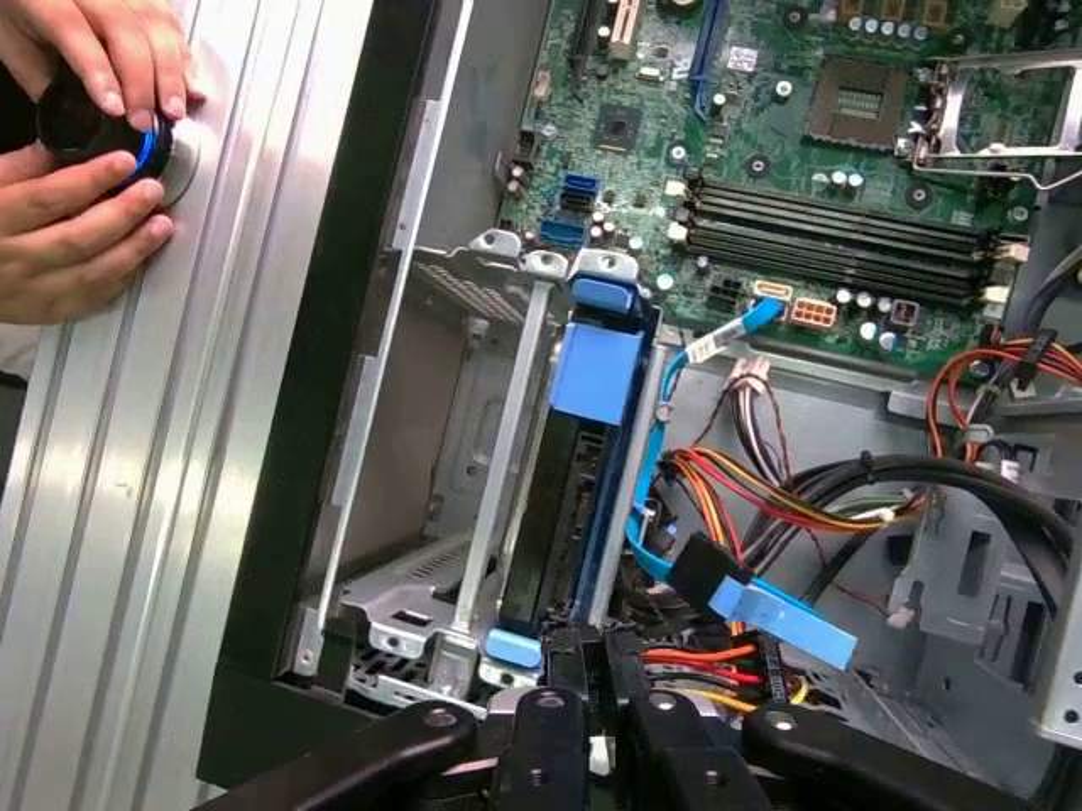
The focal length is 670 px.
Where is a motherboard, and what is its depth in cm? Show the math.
Location: (727, 142)
Edge pixels: (532, 92), (1037, 202)
Span in the image = sqrt((1037 - 532)^2 + (202 - 92)^2) = 517 px
Actual span ≈ 24.4 cm
Distance from the camera = focal length * actual span / span in the image = 670 * 24.4 / 517 = 31.6 cm
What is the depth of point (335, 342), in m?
0.19
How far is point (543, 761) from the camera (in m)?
0.09
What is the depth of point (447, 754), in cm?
10.1
